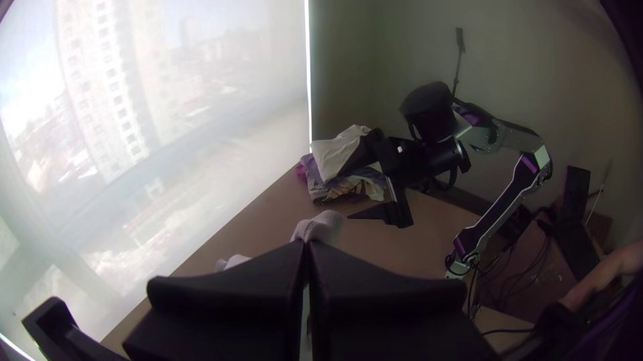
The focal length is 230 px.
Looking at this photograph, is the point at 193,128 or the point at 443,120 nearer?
the point at 443,120

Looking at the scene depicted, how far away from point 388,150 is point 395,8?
168.0cm

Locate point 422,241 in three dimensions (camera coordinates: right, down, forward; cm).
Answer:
(34.8, 16.7, 61.1)

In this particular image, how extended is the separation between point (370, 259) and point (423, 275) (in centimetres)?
15.9

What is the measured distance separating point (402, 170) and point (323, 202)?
464 millimetres

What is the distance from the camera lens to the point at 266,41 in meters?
0.799

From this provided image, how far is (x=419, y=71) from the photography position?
1.431 metres

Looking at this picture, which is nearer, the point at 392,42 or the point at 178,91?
the point at 178,91

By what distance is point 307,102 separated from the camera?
1177mm

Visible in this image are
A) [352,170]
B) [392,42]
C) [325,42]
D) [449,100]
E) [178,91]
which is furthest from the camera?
[392,42]

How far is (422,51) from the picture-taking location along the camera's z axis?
133.4 cm

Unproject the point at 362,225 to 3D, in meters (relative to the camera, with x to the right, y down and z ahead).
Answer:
(0.171, 0.123, 0.676)

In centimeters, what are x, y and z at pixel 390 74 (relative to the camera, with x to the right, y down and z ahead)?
(67.3, -87.8, 159.6)

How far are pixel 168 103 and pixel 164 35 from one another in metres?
0.223

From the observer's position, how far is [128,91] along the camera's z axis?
0.472m

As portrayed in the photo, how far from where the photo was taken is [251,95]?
86.3cm

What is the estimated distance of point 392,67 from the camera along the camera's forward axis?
1549mm

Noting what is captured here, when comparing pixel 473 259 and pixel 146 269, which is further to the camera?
pixel 146 269

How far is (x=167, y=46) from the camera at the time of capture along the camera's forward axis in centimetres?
50.4

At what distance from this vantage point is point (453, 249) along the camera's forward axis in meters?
0.574

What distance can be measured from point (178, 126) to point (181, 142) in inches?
2.26

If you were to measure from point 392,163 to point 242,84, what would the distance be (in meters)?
0.725

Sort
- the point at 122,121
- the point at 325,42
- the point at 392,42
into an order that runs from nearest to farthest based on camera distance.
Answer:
the point at 122,121, the point at 325,42, the point at 392,42
